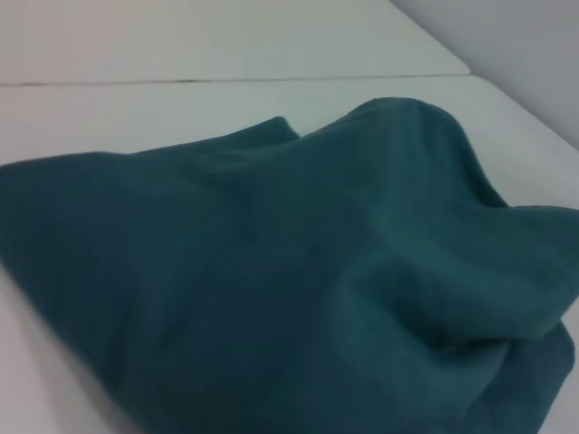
Could you work out the distance between the point at x=524, y=59 and the point at x=314, y=98? Give it in centimetres. Round it. Digits only.
38

Could you work out the distance between the point at x=428, y=62 and the point at x=440, y=72? Give it in centimetres. Round it. Digits only.
2

Could you work out the distance between the point at x=76, y=364 and the point at x=439, y=351? Give it in centimetres. Round it. Digits only.
15

distance camera the point at x=314, y=98
Give it in centimetres. Round it. Digits only.
48

